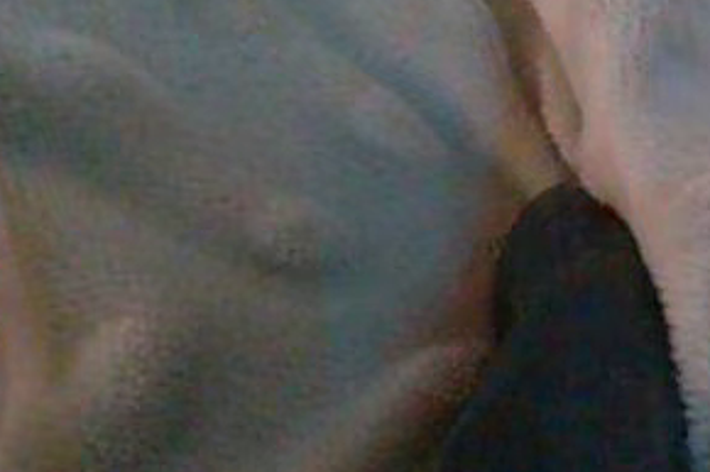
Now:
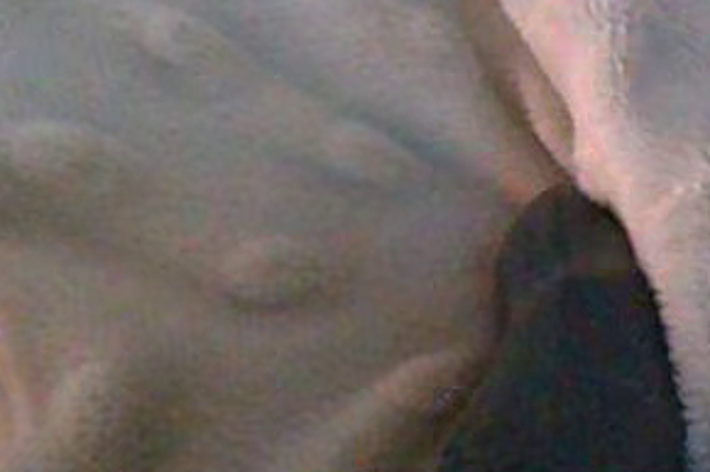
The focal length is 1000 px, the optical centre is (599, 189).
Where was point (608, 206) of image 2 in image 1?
moved
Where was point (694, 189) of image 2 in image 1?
moved
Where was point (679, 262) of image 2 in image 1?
moved
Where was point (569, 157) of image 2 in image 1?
moved
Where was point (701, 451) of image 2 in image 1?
moved
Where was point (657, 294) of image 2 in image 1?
moved
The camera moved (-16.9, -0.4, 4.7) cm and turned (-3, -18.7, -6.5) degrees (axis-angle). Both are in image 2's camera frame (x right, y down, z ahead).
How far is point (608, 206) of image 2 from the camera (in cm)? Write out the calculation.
Match in image 1: it moved, so can't triangulate
Depth by eye ≈ 8.0 cm
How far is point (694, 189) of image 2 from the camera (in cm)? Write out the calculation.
Match in image 1: it moved, so can't triangulate
Depth by eye ≈ 7.5 cm
